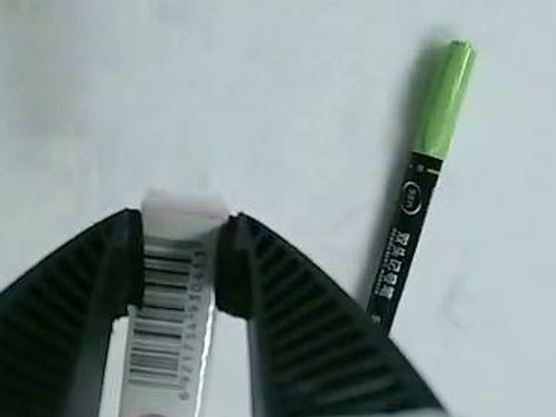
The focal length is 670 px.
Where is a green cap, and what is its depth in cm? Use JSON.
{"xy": [449, 87], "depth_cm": 23.8}
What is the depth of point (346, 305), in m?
0.11
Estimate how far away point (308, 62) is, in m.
0.24
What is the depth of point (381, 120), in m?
0.25
